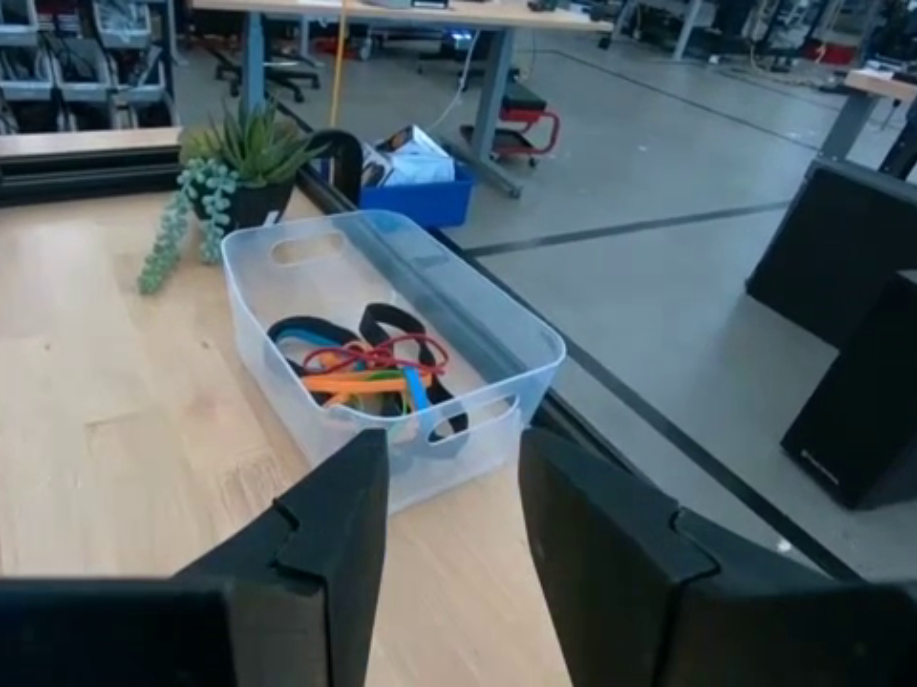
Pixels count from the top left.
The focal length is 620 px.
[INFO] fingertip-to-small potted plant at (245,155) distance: 449 mm
